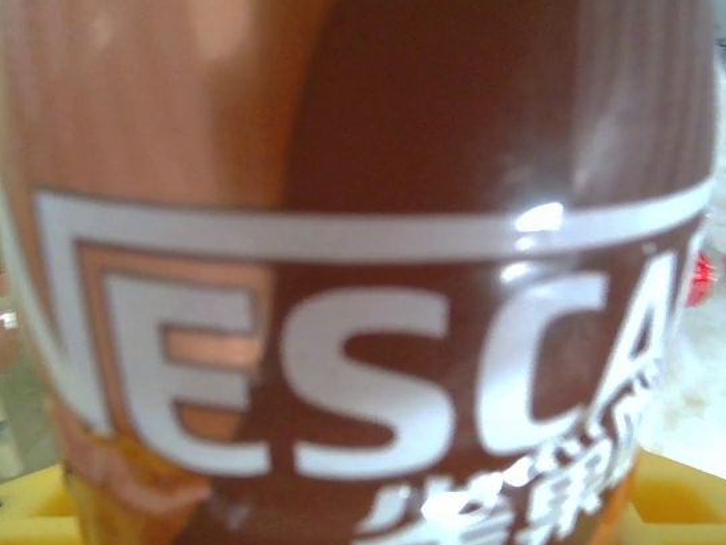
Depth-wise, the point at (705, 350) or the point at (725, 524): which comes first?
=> the point at (725, 524)
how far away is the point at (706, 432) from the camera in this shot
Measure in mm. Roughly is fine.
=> approximately 472 millimeters
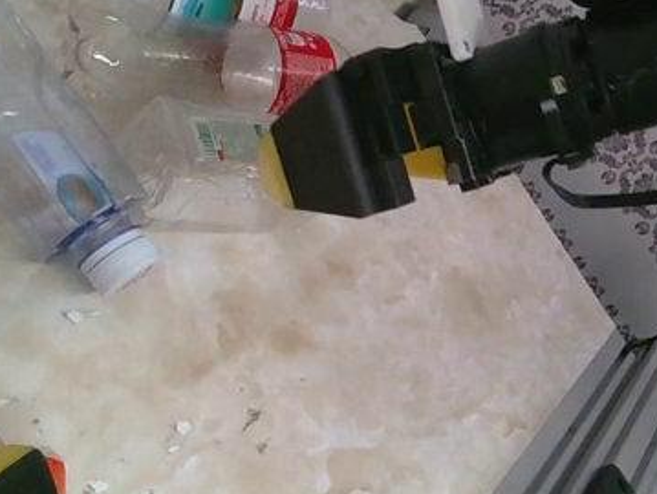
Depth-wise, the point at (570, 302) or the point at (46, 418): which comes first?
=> the point at (46, 418)
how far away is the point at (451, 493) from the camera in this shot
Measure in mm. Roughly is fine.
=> approximately 435 millimeters
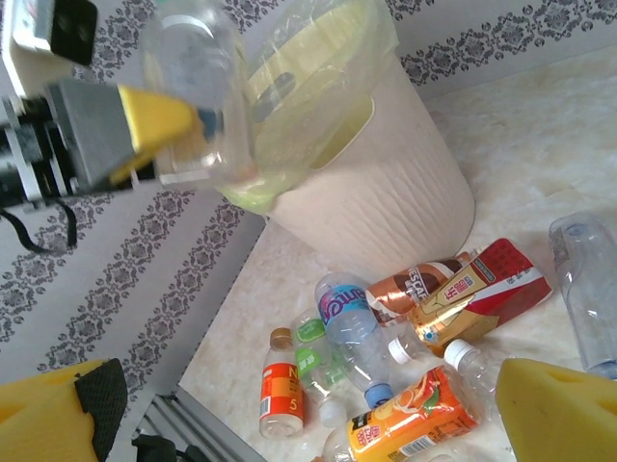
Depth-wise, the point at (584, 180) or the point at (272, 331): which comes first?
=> the point at (584, 180)
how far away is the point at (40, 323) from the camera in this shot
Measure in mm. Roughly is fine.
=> approximately 687 millimeters
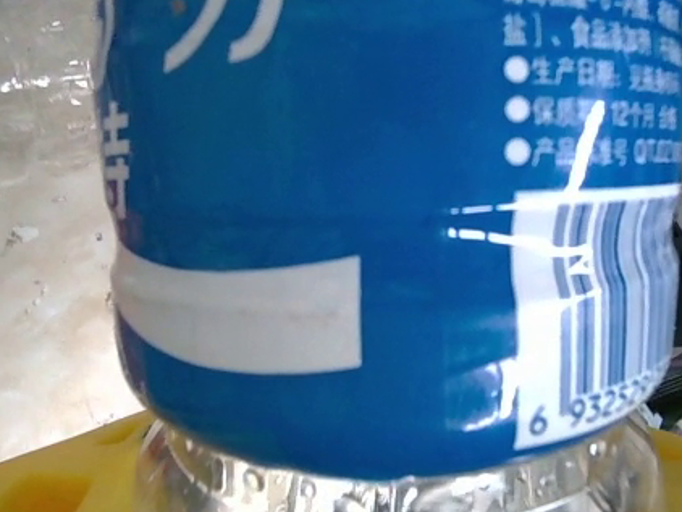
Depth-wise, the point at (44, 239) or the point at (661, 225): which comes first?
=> the point at (661, 225)
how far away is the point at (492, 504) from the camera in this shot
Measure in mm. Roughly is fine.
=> approximately 62 millimeters
